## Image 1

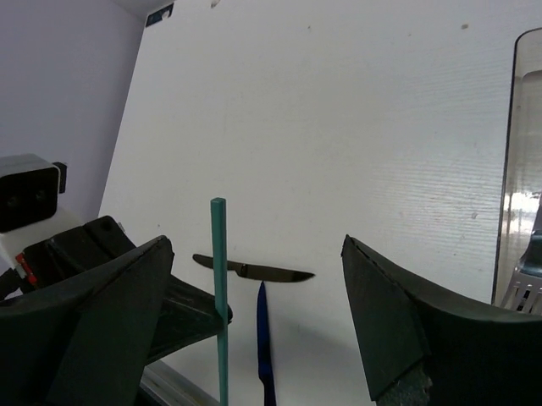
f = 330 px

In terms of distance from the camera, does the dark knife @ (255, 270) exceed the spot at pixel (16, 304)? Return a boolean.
True
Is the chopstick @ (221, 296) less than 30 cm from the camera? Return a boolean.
True
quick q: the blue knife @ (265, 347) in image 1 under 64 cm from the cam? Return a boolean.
True
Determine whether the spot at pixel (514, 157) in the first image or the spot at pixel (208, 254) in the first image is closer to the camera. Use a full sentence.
The spot at pixel (514, 157) in the first image is in front.
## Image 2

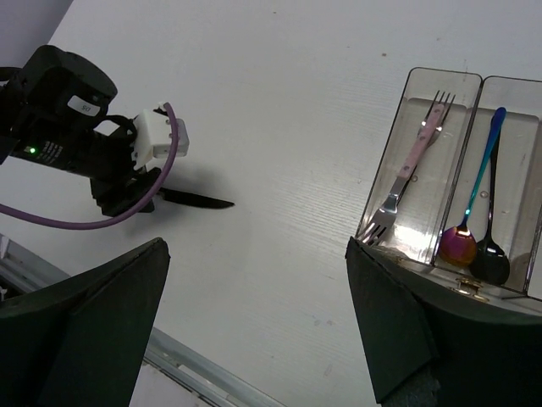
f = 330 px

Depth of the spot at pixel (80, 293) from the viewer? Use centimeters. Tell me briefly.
Roughly 8.3 cm.
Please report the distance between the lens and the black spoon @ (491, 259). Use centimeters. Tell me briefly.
Approximately 34.7 cm.
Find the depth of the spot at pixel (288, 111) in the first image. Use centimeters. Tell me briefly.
Roughly 46.1 cm from the viewpoint.
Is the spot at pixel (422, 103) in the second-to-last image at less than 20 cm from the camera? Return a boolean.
False
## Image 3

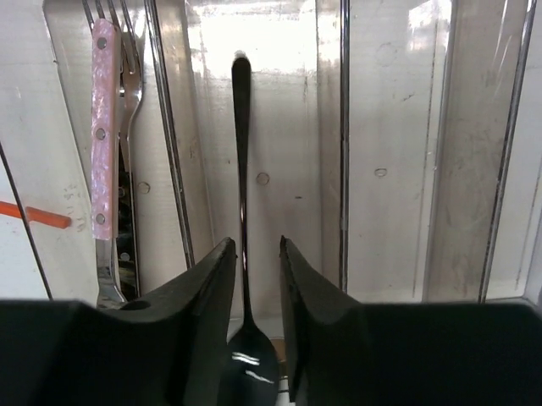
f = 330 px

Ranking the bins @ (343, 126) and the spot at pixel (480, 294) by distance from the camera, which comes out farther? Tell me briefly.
The spot at pixel (480, 294) is further.
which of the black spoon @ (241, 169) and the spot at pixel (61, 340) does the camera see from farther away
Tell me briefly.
The black spoon @ (241, 169) is farther.
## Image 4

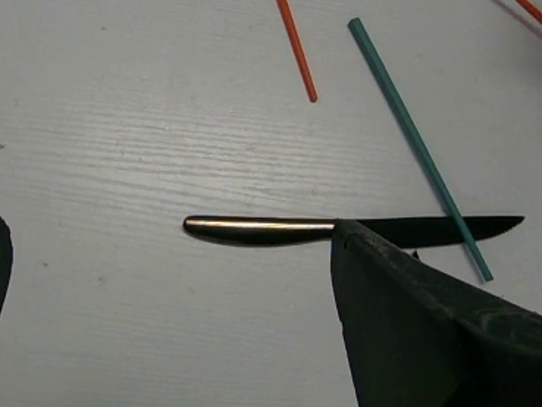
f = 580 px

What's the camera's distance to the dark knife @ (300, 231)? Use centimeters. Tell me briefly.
36.3 cm or so.
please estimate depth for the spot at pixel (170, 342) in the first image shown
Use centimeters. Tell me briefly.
I'd say 20.9 cm.
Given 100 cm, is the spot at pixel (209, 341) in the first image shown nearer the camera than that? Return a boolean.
True
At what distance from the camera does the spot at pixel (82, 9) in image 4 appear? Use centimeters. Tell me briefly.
Roughly 36.1 cm.
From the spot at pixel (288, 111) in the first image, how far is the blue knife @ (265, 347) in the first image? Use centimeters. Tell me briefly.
About 31.3 cm, straight-line.
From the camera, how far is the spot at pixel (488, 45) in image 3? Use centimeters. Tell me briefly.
19.4 cm.
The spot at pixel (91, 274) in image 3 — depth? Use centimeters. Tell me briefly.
Roughly 23.9 cm from the viewpoint.
